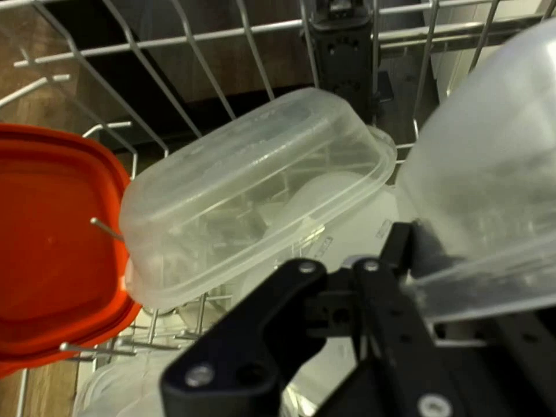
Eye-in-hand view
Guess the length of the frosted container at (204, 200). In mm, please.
Approximately 177mm.
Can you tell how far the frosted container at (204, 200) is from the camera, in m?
The depth is 0.260m.
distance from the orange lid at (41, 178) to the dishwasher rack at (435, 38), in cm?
Close to 31.8cm.
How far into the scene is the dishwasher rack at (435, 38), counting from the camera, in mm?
Roughly 334mm from the viewpoint.
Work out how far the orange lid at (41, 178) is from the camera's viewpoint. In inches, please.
Roughly 12.4in.
